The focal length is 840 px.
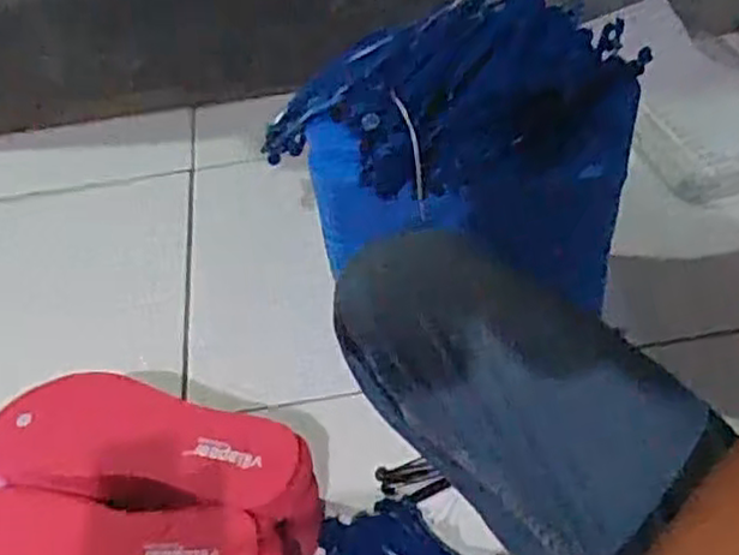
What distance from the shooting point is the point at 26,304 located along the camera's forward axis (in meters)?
1.176

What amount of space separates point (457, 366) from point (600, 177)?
242 millimetres

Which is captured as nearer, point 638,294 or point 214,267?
point 638,294

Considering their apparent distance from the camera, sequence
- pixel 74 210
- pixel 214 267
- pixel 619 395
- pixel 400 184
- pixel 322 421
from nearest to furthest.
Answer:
pixel 619 395
pixel 400 184
pixel 322 421
pixel 214 267
pixel 74 210

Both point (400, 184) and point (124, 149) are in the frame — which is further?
point (124, 149)

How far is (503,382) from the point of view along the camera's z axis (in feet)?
1.570

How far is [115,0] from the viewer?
1068 millimetres

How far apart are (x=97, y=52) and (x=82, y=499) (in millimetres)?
679

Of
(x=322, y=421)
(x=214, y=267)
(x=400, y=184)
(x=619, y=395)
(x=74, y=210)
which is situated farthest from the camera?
(x=74, y=210)

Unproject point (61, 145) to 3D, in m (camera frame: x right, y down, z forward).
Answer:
(-0.417, -0.178, 1.141)

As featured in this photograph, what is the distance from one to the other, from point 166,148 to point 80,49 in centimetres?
16.4

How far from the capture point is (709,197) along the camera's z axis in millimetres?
950

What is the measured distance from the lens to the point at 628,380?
47.8 centimetres

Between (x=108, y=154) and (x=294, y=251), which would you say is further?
(x=108, y=154)

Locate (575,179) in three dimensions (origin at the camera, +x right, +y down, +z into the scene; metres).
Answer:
(0.158, -0.075, 0.636)

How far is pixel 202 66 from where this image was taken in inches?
46.54

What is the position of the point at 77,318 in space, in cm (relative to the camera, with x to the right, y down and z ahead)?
(-41.7, 5.9, 120.3)

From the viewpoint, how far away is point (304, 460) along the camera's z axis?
645mm

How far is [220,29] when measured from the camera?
119.9 cm

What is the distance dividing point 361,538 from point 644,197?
0.501m

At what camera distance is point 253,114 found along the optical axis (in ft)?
3.877

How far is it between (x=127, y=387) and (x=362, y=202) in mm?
242

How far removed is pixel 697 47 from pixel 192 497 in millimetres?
932
